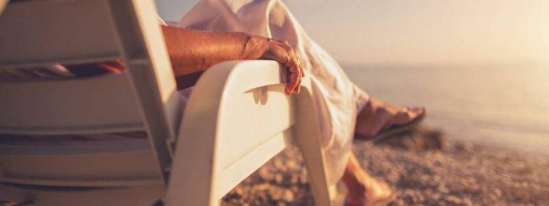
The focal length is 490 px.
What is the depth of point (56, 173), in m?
0.664
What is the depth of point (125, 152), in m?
0.623
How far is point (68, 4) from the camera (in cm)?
57.1
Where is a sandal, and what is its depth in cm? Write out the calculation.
Position in the image: (394, 128)
Opposite edges: (356, 139), (426, 114)
Span in pixels = √((426 − 356)² + (139 − 114)²) = 74 px
Actual span ≈ 21.0 cm
Depth = focal length × actual span ÷ span in pixels = 490 × 21.0 ÷ 74 = 139.1 cm
